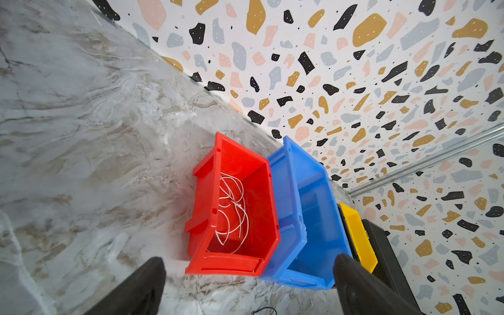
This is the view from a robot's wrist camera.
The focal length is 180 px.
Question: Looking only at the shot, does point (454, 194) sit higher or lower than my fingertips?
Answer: In the shot, point (454, 194) appears higher than the fingertips.

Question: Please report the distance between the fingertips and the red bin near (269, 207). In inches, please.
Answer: The gap is 7.7 inches.

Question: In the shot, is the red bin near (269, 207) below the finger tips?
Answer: No.

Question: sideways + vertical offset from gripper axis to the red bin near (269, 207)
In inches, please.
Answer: You'd move 1.3 inches right and 4.0 inches down.

